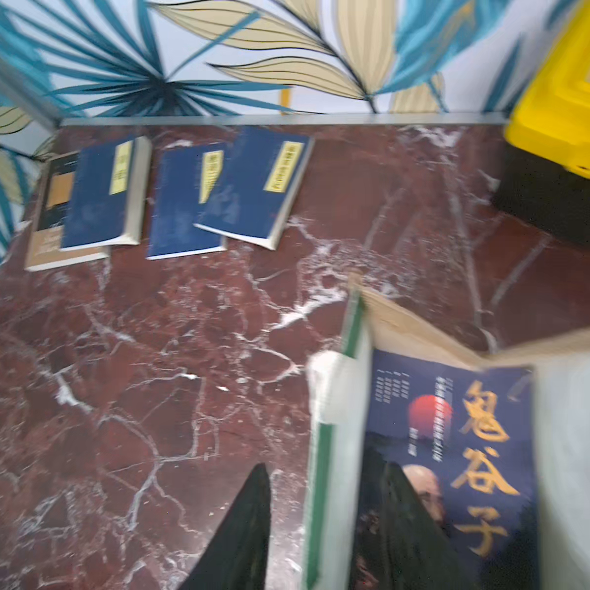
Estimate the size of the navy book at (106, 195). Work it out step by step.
Real size ≈ 18.3 cm
Edges: (100, 245), (113, 141)
Apparent size = √((113 − 100)² + (245 − 141)²) = 105 px
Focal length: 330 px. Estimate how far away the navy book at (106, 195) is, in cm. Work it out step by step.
Distance = focal length × real size / apparent size = 330 × 18.3 / 105 = 57.5 cm
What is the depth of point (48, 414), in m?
0.48
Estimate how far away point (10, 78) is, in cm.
60.8
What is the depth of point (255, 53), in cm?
49.7
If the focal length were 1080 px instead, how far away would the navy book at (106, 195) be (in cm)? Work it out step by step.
Distance = focal length × real size / apparent size = 1080 × 18.3 / 105 = 188.2 cm
